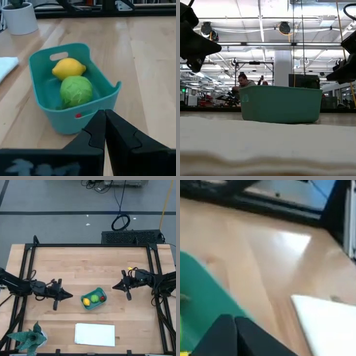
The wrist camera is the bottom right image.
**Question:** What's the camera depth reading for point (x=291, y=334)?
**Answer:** 0.361 m

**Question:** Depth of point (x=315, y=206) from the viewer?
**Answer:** 0.770 m

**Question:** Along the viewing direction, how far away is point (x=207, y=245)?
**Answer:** 0.474 m

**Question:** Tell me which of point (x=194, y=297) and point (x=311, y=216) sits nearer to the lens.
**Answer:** point (x=194, y=297)

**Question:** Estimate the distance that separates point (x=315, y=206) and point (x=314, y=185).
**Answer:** 0.222 m

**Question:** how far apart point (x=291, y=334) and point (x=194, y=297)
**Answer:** 0.117 m

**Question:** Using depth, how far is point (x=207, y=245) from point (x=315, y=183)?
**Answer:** 0.572 m

